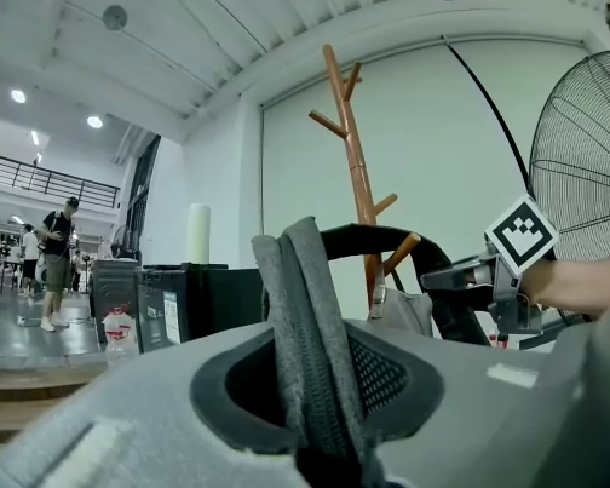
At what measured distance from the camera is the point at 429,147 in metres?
0.840

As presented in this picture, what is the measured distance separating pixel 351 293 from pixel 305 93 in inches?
63.58

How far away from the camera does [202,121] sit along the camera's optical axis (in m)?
1.700

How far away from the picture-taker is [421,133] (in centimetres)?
85.6

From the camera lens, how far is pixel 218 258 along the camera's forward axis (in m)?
1.273

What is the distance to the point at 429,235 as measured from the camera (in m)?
0.842

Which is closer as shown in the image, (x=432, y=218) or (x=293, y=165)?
(x=432, y=218)

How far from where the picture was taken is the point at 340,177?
3.587 ft

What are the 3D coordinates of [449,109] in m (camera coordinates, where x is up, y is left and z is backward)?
(0.810, -0.886, -0.762)

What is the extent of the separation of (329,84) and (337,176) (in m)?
0.869

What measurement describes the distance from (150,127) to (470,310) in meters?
2.792

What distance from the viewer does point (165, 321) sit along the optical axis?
13.29 inches

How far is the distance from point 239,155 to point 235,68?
1041mm

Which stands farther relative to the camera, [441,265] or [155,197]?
[155,197]

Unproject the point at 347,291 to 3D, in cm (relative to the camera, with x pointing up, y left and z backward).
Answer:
(-27.9, -25.1, -104.3)

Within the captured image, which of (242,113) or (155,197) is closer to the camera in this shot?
(242,113)

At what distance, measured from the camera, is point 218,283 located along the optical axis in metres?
0.363
